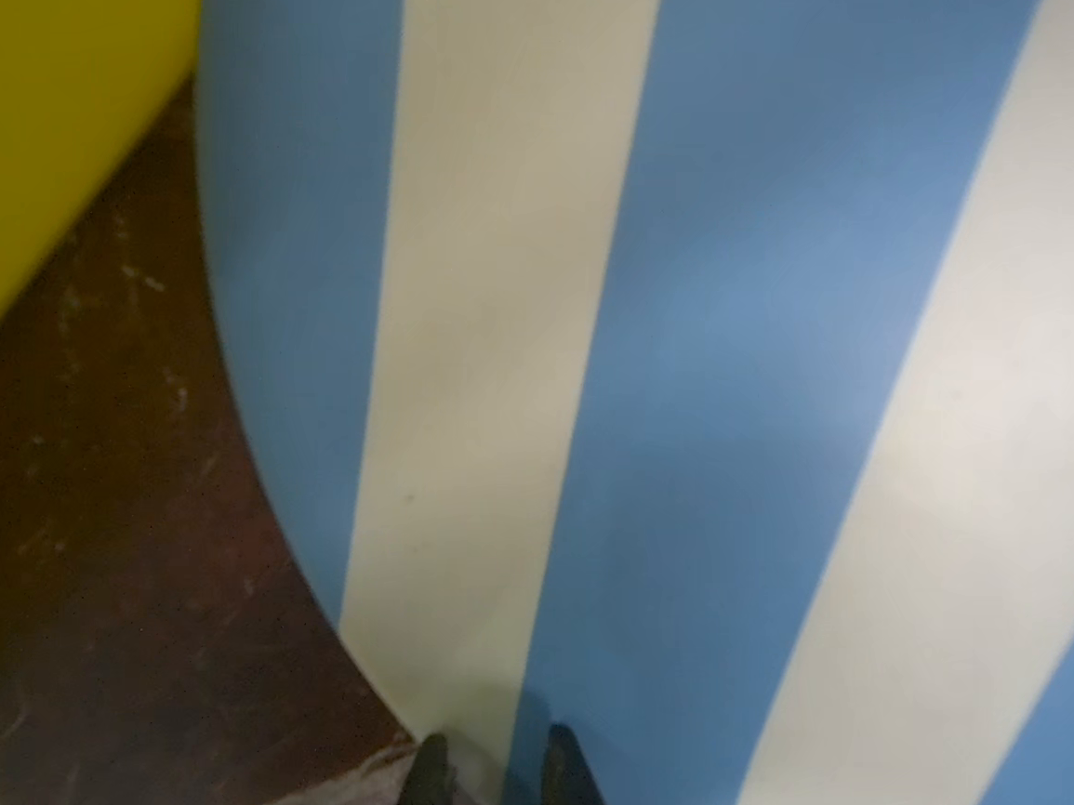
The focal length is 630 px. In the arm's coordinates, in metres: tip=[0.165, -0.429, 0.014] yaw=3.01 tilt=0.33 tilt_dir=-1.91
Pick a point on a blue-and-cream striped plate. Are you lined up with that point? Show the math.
Blue-and-cream striped plate: at (858, 329)
Spot straight below the gripper: (488, 738)
Error right in the image ≈ 0.039 m
Error up in the image ≈ 0.062 m
Image right, in the arm's axes = (cos(yaw), sin(yaw)) = (cos(3.01), sin(3.01)) = (-0.991, 0.131)
Image up, in the arm's axes = (-sin(yaw), cos(yaw)) = (-0.131, -0.991)
Move = error right · image right + error up · image up = 0.039 · (-0.991, 0.131) + 0.062 · (-0.131, -0.991) = (-0.047, -0.056) m
Goal = tip + move = (0.165, -0.429) + (-0.047, -0.056) = (0.118, -0.485) m
Length of the move = √((-0.047)² + (-0.056)²) = 0.073 m
Lined up (within 0.02 m)? 0.073 ≥ 0.02, so no
